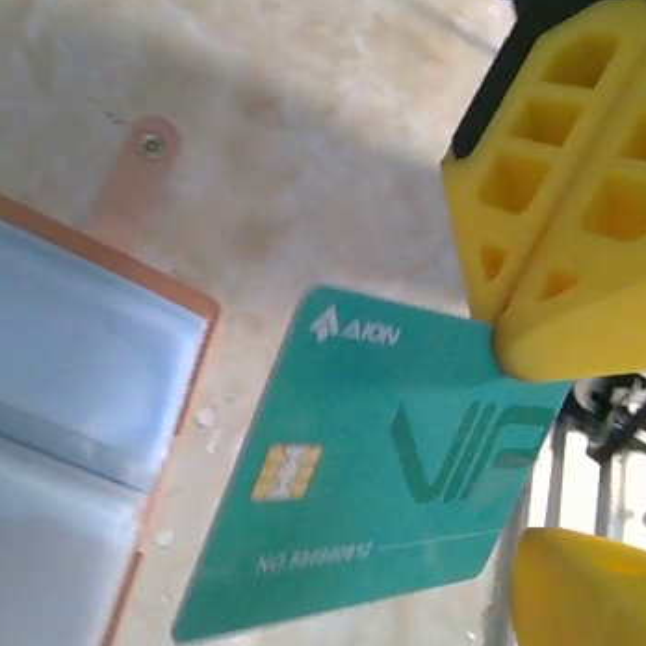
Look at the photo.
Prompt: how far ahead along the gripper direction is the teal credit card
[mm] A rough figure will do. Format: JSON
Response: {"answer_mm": 22}

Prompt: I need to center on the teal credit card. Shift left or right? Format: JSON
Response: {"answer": "right"}

